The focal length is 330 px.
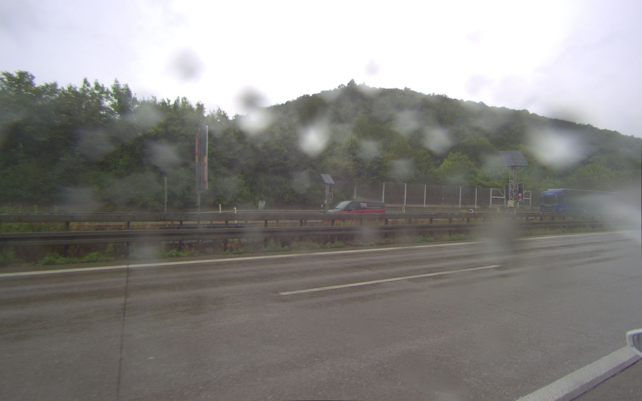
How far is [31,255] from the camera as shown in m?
7.85

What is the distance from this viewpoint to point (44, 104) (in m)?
27.7

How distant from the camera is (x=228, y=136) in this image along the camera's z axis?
3716 cm

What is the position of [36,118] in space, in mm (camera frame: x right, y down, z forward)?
(-23925, -6770, 27468)

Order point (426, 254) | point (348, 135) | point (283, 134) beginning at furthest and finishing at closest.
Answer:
point (348, 135) → point (283, 134) → point (426, 254)

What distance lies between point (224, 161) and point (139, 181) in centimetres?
909

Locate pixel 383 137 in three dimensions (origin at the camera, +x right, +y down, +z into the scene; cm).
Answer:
(1303, -1387, 7211)

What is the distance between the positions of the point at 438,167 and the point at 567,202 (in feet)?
59.4

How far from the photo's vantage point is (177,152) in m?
35.5

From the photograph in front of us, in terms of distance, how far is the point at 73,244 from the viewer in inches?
328

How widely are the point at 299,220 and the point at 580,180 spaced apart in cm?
8779

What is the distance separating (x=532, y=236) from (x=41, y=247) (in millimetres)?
19432

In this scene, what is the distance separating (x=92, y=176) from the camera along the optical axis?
3031 cm

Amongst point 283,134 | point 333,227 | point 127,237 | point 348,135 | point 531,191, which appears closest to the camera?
point 127,237

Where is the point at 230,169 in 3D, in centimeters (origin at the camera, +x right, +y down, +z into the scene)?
(-1114, -384, 3952)

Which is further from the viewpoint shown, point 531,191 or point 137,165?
point 531,191

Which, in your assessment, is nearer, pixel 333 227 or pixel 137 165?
pixel 333 227

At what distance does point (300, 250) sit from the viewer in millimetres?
10963

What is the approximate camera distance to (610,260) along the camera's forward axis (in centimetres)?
904

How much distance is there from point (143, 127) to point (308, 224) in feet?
87.0

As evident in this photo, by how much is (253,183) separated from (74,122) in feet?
55.9

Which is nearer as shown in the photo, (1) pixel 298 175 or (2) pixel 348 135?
(1) pixel 298 175

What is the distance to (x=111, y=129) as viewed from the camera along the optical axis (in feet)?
102
